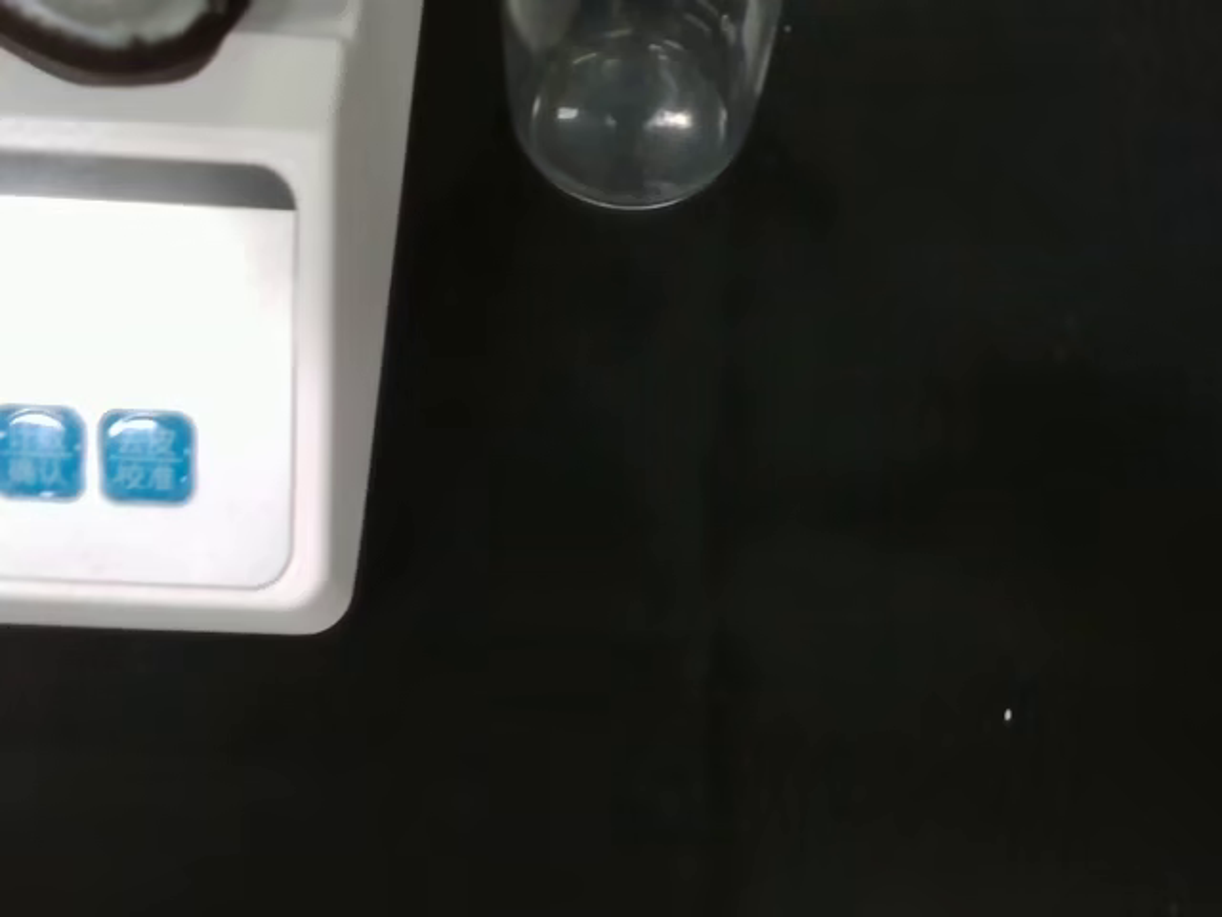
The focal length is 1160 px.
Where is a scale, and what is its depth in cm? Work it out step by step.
Position in the image: (197, 228)
Edge pixels: (210, 63), (210, 629)
Size in the image = 629 - 63 = 566 px
Physical size ≈ 8.5 cm
Depth = focal length * physical size / size in the image = 1160 * 8.5 / 566 = 17.4 cm
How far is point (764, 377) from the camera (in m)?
0.22
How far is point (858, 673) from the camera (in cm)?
20.2
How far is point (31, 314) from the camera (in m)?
0.17
